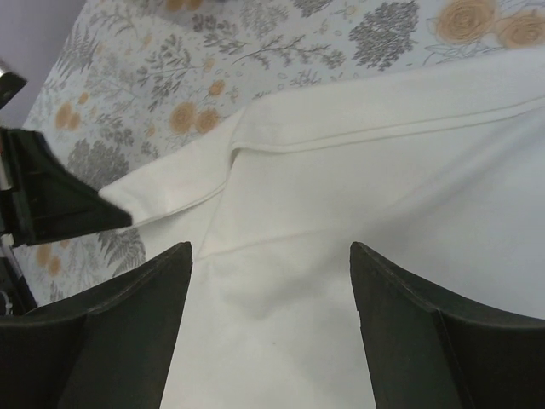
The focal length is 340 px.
From where this photo was taken, how far away is the spot at pixel (497, 63) (inches)? Return JSON. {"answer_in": 9.1}
Let me check the distance from the spot at pixel (387, 104) to the spot at pixel (497, 63). Use inches. Return JSON. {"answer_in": 3.0}
Say which is more distant from the camera: the spot at pixel (109, 330) or the spot at pixel (372, 269). Return JSON. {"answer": "spot at pixel (372, 269)"}
What distance separates the spot at pixel (264, 259) from the camera (inches)? Return JSON. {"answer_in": 11.6}
Tell me the distance between the camera and the spot at pixel (71, 141). Use inches. Return JSON. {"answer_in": 19.9}
Checking: how far is the spot at pixel (387, 104) from my camera right now (inches)? Return JSON. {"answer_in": 10.4}
Does the spot at pixel (185, 119) fall at a range of less than 25 inches from the camera? Return JSON. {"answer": true}
Determine the distance from the spot at pixel (109, 330) to the spot at pixel (185, 119). Use inches. Return JSON. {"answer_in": 13.4}
